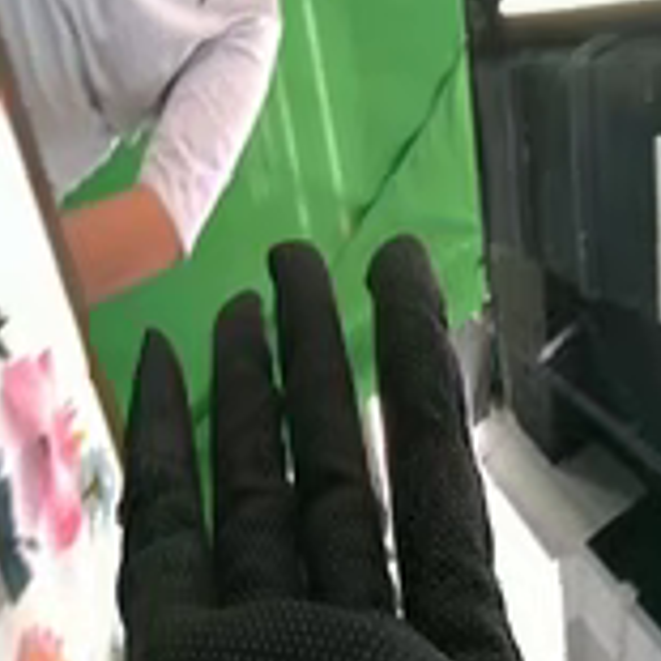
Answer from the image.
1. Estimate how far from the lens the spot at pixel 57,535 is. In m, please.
Roughly 0.30 metres.
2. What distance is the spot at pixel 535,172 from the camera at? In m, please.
Roughly 2.78 metres.
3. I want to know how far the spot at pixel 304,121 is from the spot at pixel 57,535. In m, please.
Roughly 1.35 metres.
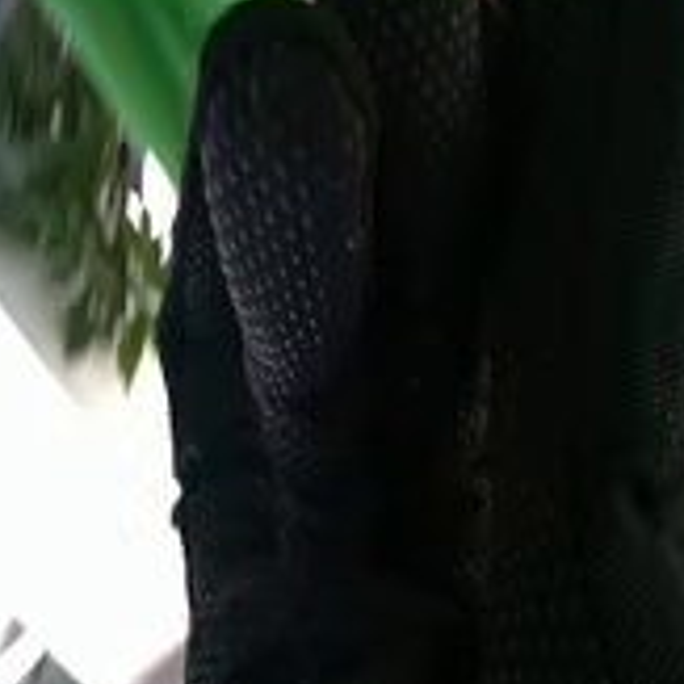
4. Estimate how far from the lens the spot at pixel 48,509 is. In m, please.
Roughly 2.75 metres.
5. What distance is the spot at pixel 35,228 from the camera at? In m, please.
Roughly 2.47 metres.
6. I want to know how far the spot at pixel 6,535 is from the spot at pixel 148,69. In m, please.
Roughly 2.18 metres.
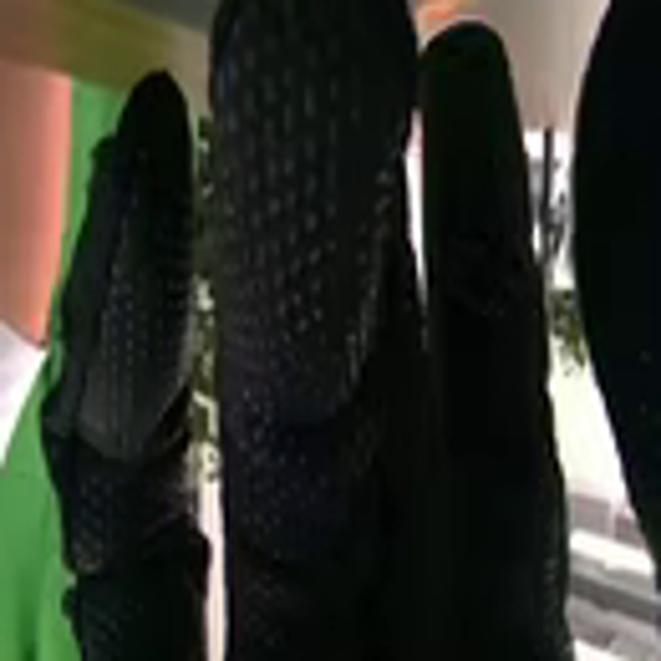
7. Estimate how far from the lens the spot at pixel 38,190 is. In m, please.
Roughly 0.60 metres.
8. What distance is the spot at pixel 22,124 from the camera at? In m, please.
Roughly 0.59 metres.
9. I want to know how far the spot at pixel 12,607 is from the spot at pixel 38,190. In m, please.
Roughly 0.81 metres.
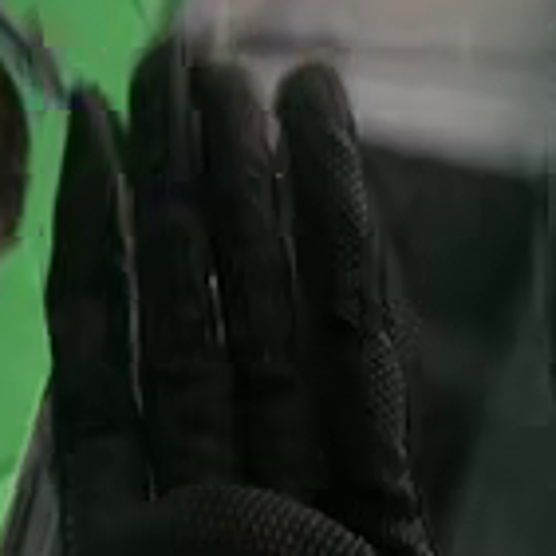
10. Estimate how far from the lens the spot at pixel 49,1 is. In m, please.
Roughly 1.18 metres.
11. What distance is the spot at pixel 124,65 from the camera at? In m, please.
Roughly 1.35 metres.
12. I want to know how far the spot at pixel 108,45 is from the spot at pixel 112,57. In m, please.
Roughly 0.02 metres.
